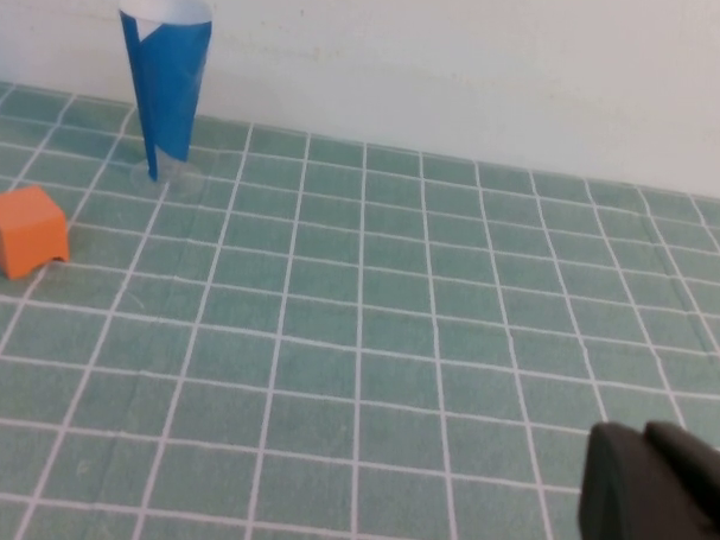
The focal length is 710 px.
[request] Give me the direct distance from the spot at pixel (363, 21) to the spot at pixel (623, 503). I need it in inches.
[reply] 21.7 in
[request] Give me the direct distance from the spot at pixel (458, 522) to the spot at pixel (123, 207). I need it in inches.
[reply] 12.4 in
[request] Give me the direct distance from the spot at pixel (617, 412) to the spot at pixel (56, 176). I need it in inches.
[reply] 16.6 in
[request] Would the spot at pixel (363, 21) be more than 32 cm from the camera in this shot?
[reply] yes
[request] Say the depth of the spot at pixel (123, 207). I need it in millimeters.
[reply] 513 mm
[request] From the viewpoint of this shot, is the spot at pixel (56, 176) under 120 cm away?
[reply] yes
